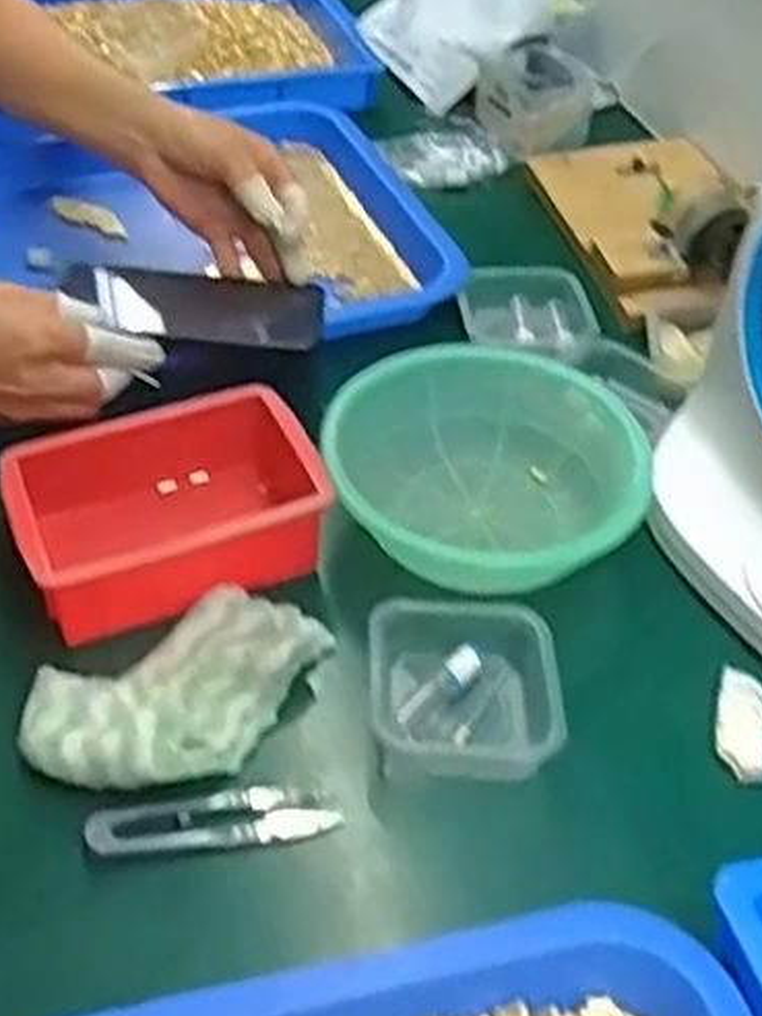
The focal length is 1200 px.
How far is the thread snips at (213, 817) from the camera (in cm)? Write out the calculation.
Endpoints: (82, 835), (337, 807)
Real size ≈ 10.7 cm
Apparent size = √((337 − 82)² + (835 − 807)²) = 257 px
Depth = focal length × real size ÷ apparent size = 1200 × 10.7 ÷ 257 = 50.0 cm
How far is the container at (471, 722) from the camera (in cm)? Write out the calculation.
Endpoints: (369, 691), (562, 691)
Real size ≈ 8.7 cm
Apparent size = 562 − 369 = 193 px
Depth = focal length × real size ÷ apparent size = 1200 × 8.7 ÷ 193 = 54.1 cm
